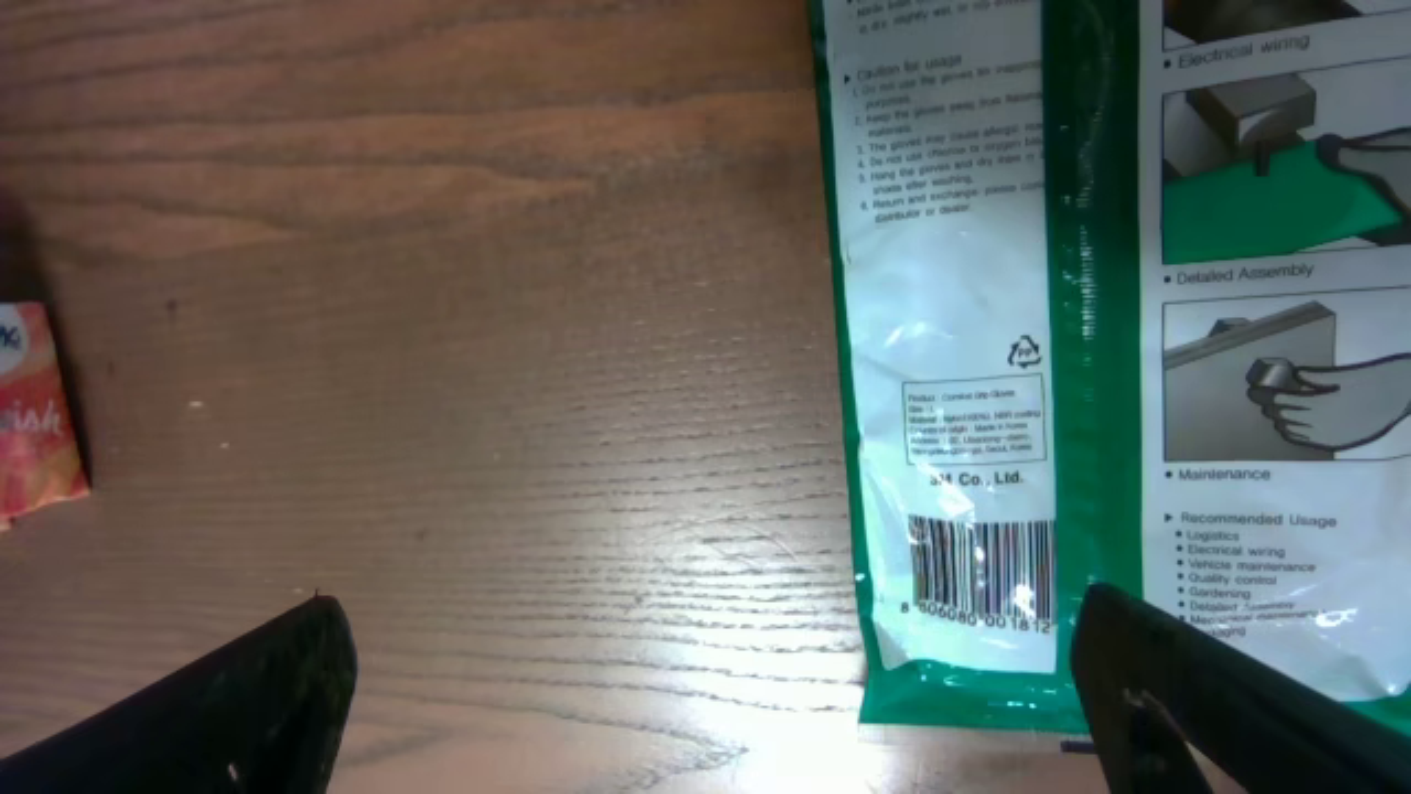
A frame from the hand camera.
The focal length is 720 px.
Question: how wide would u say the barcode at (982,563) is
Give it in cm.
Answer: approximately 3.5 centimetres

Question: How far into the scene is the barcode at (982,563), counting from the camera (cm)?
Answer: approximately 19.0 centimetres

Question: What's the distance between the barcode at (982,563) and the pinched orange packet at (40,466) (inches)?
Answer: approximately 12.5 inches

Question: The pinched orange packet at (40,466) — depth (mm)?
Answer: approximately 252 millimetres

